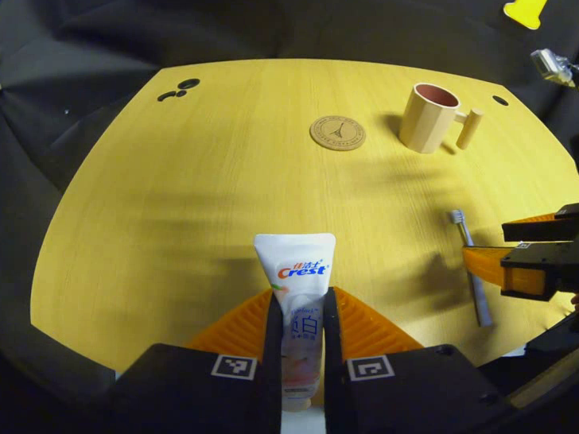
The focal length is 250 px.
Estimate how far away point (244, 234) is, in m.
0.284
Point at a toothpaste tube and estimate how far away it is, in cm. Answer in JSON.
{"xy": [294, 255], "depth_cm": 12.0}
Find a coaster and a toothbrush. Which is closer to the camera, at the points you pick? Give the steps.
Coaster: at (336, 132), depth ~ 42.0 cm
Toothbrush: at (456, 213), depth ~ 31.3 cm
Comparison: 31.3 < 42.0
Closer: toothbrush
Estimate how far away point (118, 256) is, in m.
0.243
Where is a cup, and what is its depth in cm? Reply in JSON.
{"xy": [432, 112], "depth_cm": 33.7}
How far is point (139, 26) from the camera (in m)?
0.410
